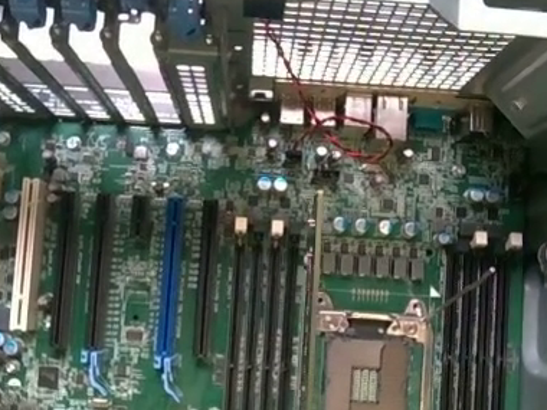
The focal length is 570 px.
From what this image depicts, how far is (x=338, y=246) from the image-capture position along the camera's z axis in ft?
1.10

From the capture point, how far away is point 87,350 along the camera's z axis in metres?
0.31

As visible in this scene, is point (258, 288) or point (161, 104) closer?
point (161, 104)

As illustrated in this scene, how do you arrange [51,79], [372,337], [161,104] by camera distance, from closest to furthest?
1. [51,79]
2. [161,104]
3. [372,337]

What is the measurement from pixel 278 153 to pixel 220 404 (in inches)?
5.97

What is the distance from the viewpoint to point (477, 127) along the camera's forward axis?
324 millimetres

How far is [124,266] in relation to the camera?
0.33 metres

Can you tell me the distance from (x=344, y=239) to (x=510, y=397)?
0.440 ft

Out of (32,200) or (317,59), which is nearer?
(317,59)

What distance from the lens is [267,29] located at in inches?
9.99

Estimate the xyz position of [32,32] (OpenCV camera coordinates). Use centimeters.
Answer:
(-9.9, -7.1, 23.6)

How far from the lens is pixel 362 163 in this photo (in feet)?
1.13

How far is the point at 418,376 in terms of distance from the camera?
32.5 centimetres

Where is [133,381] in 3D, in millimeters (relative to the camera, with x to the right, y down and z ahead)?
(-81, 102, 317)

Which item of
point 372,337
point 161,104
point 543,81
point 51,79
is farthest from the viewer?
point 372,337

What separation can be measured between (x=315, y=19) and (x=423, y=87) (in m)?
0.10

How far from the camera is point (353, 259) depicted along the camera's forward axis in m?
0.33

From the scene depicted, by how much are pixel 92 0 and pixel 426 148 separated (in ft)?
0.68

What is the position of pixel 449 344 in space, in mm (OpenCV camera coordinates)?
(102, 81, 326)

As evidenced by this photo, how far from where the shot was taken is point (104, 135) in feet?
1.11

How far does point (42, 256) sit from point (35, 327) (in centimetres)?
4.1

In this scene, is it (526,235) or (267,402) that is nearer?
(267,402)

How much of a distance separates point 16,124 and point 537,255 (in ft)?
1.03
